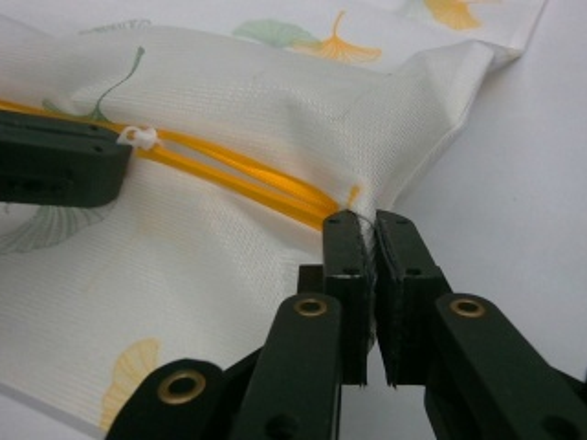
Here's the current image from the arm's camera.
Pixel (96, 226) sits 16.2cm from the camera.
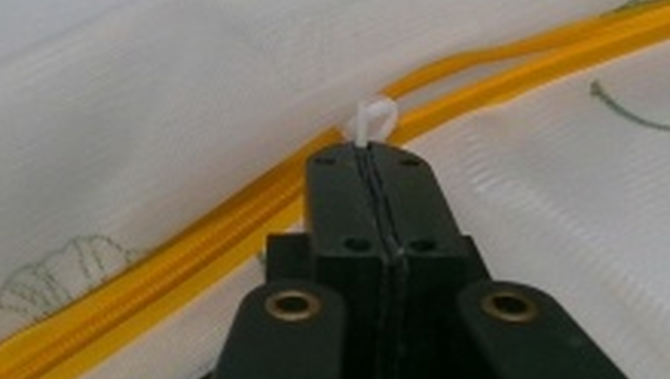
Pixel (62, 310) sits 9.8cm from the camera.
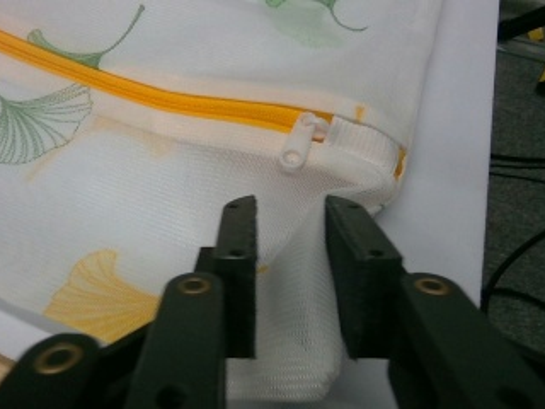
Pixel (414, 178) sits 12.7cm from the camera.
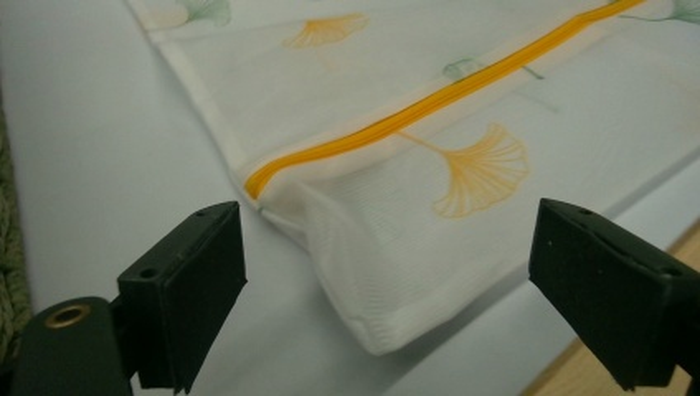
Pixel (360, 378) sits 10.9cm from the camera.
